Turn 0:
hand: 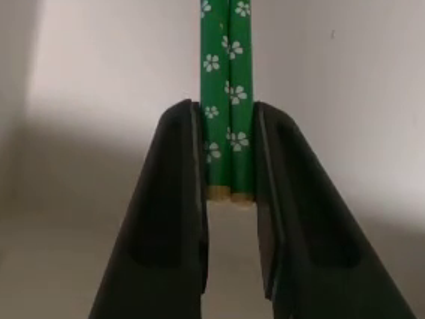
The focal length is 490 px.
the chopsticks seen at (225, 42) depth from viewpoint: 5.0 inches
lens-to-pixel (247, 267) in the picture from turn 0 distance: 10.3 inches
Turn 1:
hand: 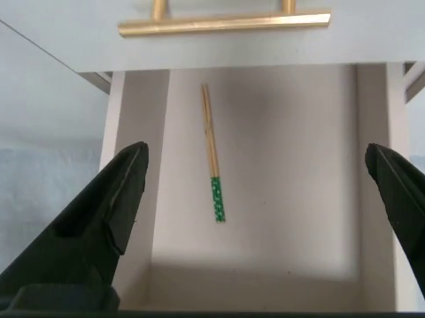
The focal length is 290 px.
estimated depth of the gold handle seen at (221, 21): 8.3 inches
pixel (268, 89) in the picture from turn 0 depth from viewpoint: 11.4 inches
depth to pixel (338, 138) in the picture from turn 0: 11.7 inches
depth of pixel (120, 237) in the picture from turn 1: 3.7 inches
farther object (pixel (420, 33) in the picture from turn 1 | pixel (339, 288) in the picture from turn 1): pixel (339, 288) in the picture from turn 1
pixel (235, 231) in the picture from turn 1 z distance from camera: 17.5 inches
